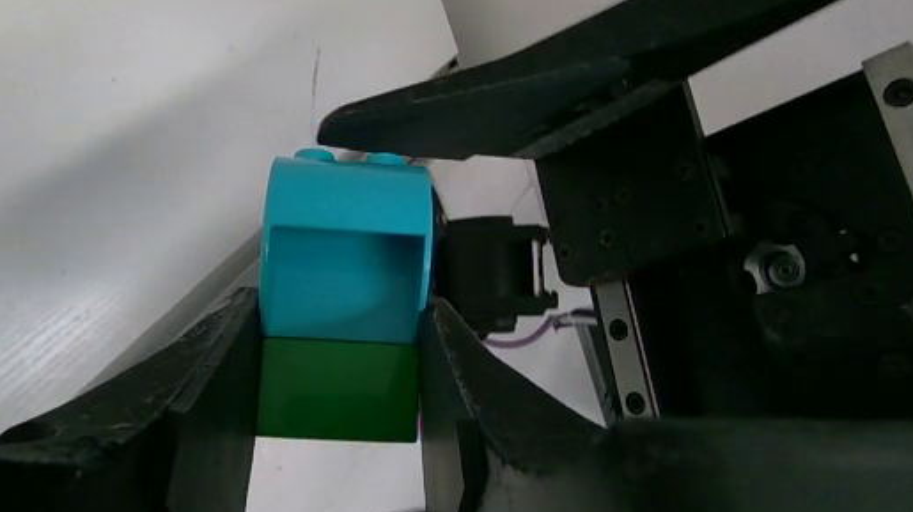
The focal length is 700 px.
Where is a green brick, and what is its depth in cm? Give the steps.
Location: (325, 390)
Endpoints: (336, 438), (341, 342)
Span in pixels = sqrt((341 - 336)**2 + (438 - 342)**2) = 96 px
Physical span ~ 1.9 cm
Depth = focal length * physical span / span in pixels = 700 * 1.9 / 96 = 13.9 cm
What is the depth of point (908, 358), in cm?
13.9
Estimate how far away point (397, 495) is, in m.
0.615
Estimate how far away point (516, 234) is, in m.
0.500
